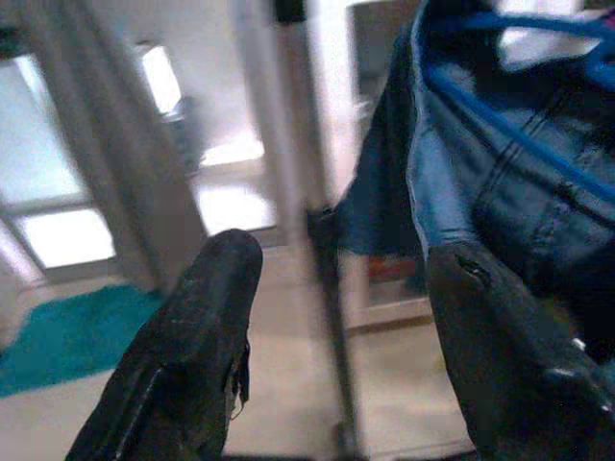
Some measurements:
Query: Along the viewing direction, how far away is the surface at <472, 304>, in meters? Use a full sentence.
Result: Relative to the camera, the surface at <472, 304> sits at a depth of 0.076 m.
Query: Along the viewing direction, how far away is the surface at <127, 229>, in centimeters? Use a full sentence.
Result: The distance from the camera to the surface at <127, 229> is 104.8 cm.
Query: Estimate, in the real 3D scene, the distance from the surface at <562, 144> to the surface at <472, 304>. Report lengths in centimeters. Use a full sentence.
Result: The surface at <562, 144> and the surface at <472, 304> are 20.2 cm apart.
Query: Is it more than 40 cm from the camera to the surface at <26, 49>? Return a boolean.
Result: true
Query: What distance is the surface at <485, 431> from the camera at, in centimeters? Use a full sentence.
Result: From where the picture was taken, the surface at <485, 431> is about 7.2 cm away.
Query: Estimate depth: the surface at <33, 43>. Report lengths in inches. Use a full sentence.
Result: The surface at <33, 43> lies at roughly 32.4 in from the camera.
